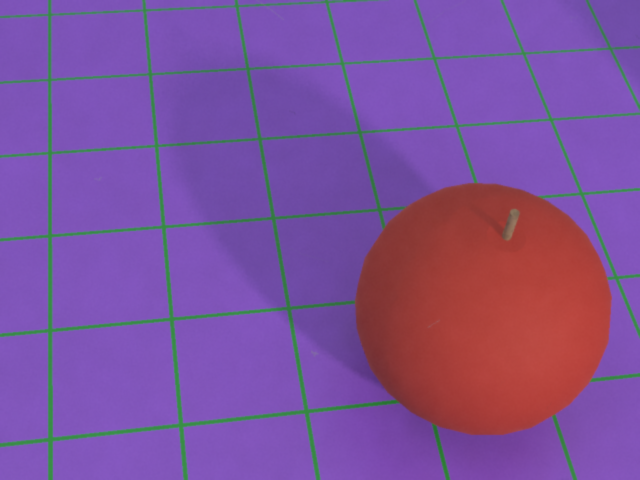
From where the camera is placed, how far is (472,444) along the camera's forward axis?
0.310 meters

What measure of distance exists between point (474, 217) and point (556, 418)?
81 millimetres

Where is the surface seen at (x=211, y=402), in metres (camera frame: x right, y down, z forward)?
(-0.033, 0.050, 0.312)

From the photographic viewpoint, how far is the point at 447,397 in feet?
0.895

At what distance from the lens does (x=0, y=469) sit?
0.963ft

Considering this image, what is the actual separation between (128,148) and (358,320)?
0.419 ft

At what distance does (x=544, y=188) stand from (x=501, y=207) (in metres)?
0.102

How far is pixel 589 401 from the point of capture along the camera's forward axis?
12.68 inches

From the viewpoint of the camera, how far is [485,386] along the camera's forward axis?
0.267 m

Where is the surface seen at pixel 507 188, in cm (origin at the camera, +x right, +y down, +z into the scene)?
(5.4, -1.5, 29.1)

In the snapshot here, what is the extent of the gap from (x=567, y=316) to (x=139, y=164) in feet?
0.566

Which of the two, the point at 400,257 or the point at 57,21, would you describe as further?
the point at 57,21

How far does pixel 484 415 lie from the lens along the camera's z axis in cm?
27.5

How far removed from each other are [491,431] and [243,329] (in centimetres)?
8.9

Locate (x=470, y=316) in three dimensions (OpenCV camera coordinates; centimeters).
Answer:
(3.9, 2.0, 26.4)

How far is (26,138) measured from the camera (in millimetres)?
373

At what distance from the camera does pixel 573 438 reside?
0.314m

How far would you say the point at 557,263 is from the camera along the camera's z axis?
271 mm

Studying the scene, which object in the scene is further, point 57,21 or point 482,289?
point 57,21

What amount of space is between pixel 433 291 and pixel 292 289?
0.082 metres
